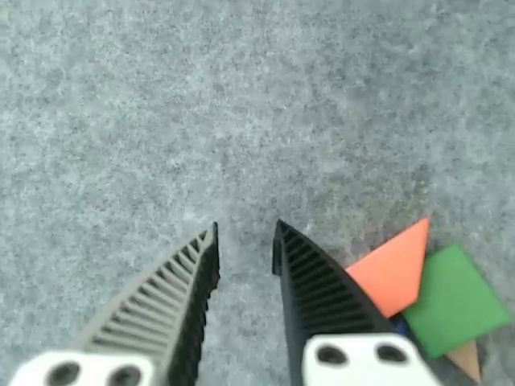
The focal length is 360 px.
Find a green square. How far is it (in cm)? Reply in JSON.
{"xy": [456, 309], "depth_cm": 14.5}
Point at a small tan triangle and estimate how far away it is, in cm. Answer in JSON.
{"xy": [463, 355], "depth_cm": 15.2}
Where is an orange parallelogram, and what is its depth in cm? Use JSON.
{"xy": [389, 273], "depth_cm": 14.9}
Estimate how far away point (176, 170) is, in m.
0.168
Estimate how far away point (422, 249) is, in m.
0.147
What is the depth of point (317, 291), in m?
0.100
